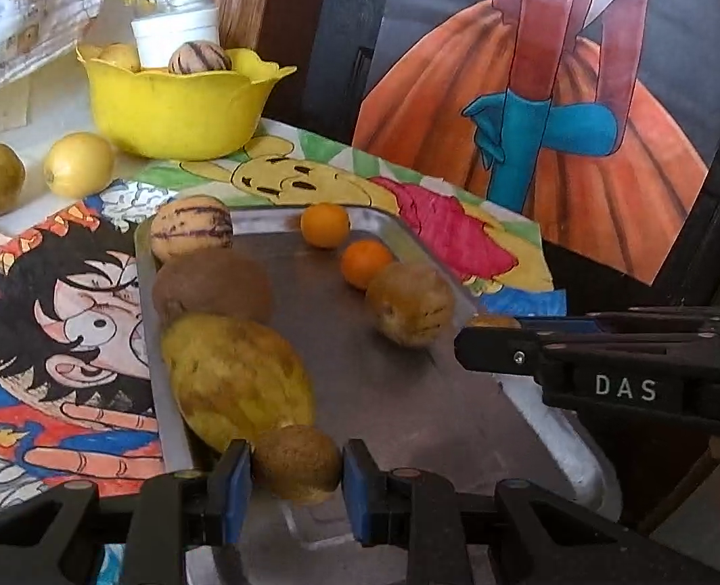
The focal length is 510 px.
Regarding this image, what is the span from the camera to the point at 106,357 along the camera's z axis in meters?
0.222

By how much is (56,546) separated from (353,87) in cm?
79.4

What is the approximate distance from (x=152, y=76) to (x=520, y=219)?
1.351ft

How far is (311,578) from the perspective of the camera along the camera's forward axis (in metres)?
0.158

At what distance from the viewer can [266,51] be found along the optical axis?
0.587 m

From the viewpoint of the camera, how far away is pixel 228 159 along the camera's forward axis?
0.492 m

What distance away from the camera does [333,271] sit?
1.109ft

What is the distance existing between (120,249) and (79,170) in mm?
87

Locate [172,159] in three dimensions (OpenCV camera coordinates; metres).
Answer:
(-0.177, -0.131, 0.447)

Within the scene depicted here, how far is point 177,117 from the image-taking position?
0.396 m

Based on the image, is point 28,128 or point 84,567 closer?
point 84,567

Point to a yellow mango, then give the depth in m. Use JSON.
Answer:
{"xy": [238, 379], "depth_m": 0.171}

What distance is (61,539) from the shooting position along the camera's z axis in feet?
0.207

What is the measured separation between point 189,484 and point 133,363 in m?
0.147

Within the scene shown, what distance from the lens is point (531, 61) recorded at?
0.686m

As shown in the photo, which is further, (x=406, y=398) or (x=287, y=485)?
(x=406, y=398)

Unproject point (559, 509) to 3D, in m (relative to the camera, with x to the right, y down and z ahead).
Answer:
(0.039, 0.040, 0.083)

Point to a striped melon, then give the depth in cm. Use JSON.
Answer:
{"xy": [192, 229], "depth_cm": 27.3}

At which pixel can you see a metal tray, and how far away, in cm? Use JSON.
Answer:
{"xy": [428, 403], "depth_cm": 25.2}

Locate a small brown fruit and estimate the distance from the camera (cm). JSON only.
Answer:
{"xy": [297, 464], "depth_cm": 13.3}

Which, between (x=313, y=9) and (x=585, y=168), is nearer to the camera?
(x=313, y=9)
